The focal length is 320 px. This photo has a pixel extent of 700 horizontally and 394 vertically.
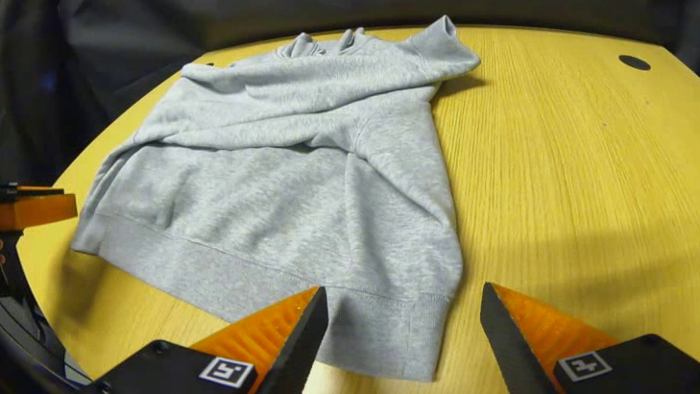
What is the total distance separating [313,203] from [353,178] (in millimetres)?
41

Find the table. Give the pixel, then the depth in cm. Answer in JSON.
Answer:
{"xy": [612, 195], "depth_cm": 17.0}

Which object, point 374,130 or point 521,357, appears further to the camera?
point 374,130

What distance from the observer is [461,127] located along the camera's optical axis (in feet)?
0.859

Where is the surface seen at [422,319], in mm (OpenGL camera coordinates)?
(36, -76, -151)

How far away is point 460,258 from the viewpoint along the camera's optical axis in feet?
0.541

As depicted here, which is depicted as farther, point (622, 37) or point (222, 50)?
point (222, 50)

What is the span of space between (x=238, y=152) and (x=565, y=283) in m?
0.307

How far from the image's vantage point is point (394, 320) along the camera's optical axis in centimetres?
15.7

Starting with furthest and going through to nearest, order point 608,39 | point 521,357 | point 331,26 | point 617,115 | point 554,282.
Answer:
point 331,26
point 608,39
point 617,115
point 554,282
point 521,357

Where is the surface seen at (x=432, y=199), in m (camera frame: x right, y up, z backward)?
(0.053, -0.002, -0.192)

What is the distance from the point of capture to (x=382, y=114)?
25.7 cm

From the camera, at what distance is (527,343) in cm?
8.6

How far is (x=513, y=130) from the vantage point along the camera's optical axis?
9.59 inches

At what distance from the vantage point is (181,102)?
35.6 centimetres

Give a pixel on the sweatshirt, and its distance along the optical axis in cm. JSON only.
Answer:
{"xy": [287, 195], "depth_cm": 24.9}

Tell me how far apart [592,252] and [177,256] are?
311mm

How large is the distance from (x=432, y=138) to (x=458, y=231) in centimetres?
9.0

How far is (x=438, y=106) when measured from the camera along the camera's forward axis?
0.959 feet
